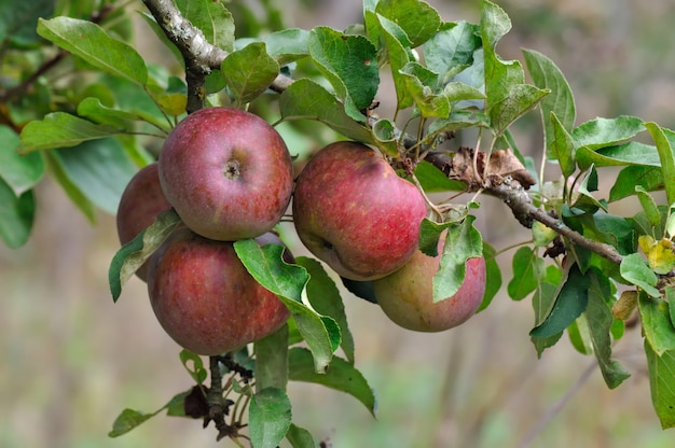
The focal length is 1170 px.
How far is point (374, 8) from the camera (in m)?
0.640
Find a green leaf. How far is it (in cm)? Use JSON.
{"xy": [290, 295], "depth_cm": 58.8}
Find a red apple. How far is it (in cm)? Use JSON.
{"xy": [209, 295], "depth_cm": 61.8}
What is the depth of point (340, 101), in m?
0.622
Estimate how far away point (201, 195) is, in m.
0.595
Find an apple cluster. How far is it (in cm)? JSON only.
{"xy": [249, 205], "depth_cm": 60.1}
